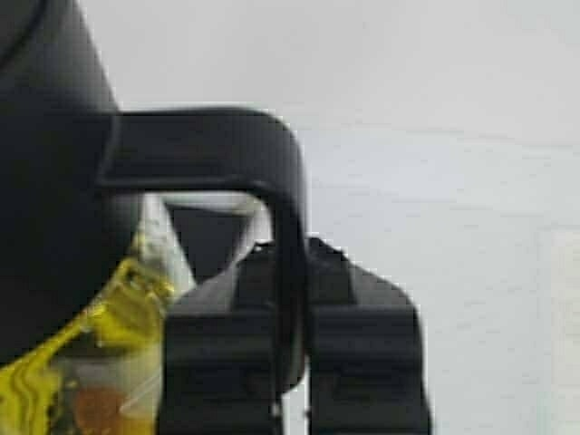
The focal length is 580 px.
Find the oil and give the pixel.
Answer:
(122, 313)

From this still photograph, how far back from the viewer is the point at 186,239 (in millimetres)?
583

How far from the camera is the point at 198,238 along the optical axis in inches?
23.13
